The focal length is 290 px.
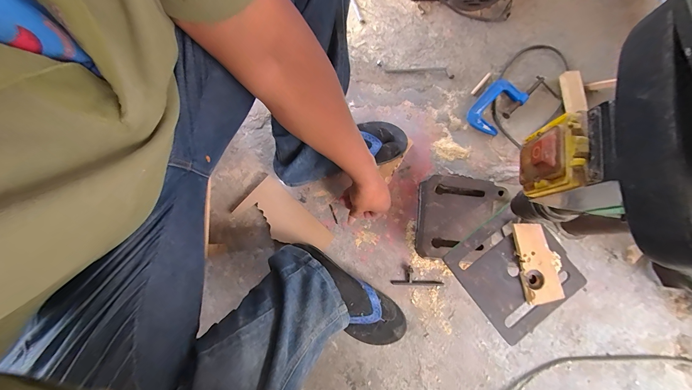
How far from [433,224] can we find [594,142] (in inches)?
17.23

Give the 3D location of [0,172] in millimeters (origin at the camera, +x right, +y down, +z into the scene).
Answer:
(-171, -11, 145)

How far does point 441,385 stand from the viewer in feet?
1.95

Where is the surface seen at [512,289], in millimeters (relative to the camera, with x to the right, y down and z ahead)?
(253, 143, 446)

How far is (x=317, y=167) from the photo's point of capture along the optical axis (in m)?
0.57

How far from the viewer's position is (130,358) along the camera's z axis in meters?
0.26

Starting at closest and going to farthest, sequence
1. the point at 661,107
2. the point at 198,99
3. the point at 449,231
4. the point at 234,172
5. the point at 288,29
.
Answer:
1. the point at 661,107
2. the point at 288,29
3. the point at 198,99
4. the point at 449,231
5. the point at 234,172

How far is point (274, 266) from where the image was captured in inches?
19.43

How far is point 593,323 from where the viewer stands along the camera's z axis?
603 mm

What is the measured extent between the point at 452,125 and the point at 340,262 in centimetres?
40.5

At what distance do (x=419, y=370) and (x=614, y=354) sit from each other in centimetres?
39.2

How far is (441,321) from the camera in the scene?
61.7 centimetres

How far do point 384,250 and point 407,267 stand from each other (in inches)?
2.38

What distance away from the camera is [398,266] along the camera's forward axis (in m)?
0.63

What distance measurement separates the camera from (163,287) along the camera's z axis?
31.9cm

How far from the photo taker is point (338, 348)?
608 mm

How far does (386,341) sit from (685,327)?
605 mm

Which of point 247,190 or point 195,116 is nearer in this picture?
point 195,116

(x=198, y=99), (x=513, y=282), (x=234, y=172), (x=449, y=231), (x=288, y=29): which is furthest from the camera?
(x=234, y=172)

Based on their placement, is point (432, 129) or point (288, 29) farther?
point (432, 129)

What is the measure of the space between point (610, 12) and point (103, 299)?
1.10 m

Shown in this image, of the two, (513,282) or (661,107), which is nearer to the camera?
(661,107)

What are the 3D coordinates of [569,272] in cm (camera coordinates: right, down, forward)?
(34.4, 12.0, 45.2)
